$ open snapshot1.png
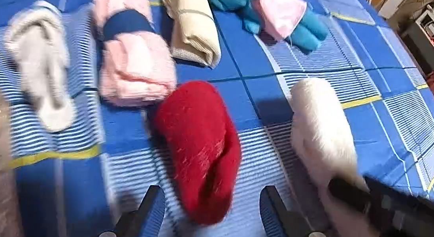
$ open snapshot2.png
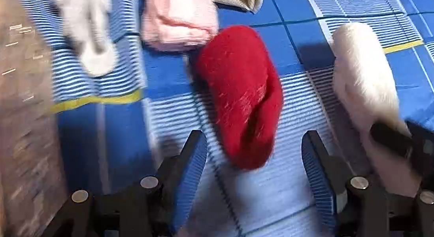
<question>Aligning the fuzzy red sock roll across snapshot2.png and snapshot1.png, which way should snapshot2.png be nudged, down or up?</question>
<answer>down</answer>
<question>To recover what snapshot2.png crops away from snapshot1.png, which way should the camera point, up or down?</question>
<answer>up</answer>
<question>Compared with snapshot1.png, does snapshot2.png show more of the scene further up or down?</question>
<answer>down</answer>
